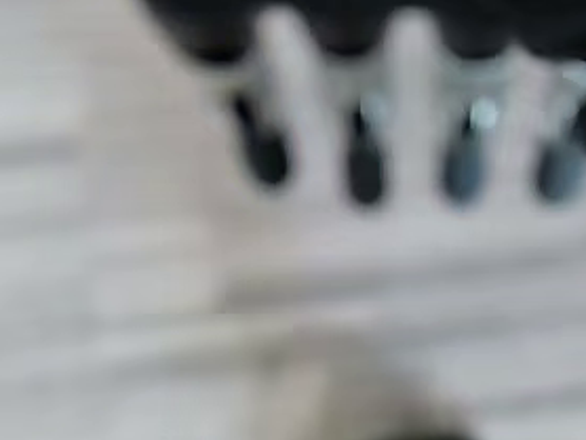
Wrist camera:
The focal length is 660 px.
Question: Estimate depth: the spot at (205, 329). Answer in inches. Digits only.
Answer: 24.2

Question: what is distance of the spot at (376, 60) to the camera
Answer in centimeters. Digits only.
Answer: 14.1

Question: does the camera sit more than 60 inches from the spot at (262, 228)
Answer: No.

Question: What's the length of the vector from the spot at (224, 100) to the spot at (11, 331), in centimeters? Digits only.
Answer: 53.6

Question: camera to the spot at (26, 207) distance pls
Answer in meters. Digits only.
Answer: 0.687

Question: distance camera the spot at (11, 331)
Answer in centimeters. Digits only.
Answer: 63.9

